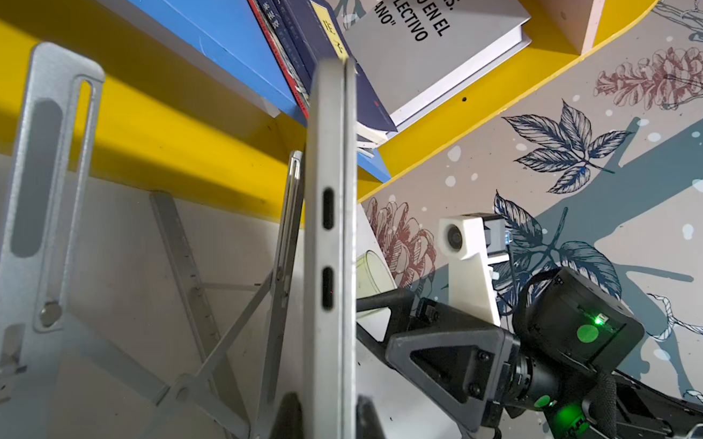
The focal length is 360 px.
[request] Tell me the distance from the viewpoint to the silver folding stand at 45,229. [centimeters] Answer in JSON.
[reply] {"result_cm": 10.9}
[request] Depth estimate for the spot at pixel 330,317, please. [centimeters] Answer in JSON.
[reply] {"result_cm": 6.9}
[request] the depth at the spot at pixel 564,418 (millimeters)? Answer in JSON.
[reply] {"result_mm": 279}
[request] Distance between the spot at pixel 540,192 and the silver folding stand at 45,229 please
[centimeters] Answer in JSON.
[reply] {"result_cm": 80.6}
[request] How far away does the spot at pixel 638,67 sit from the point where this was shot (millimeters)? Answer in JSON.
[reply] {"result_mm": 715}
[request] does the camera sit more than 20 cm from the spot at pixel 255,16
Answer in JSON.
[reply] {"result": true}
